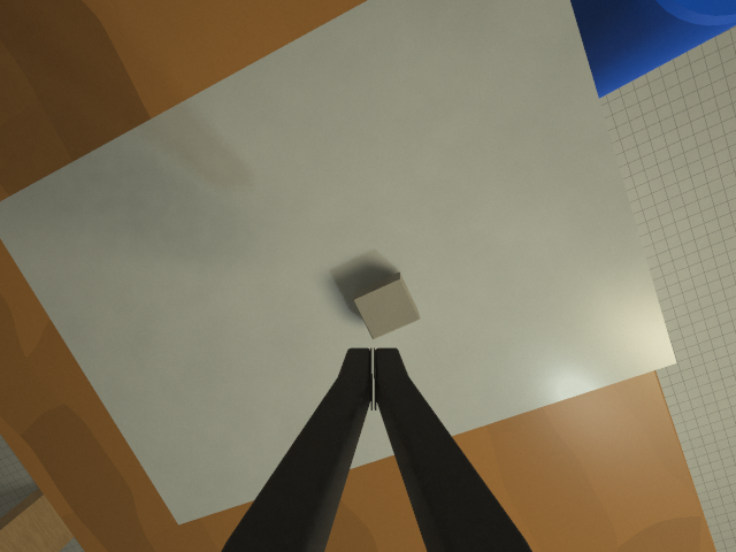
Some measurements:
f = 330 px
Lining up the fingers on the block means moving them 0.9 cm right and 0.1 cm up.
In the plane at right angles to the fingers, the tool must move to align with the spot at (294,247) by 5.4 cm left and 3.6 cm up.
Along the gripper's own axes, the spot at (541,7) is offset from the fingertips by 9.8 cm right, 17.8 cm up and 9.1 cm forward.
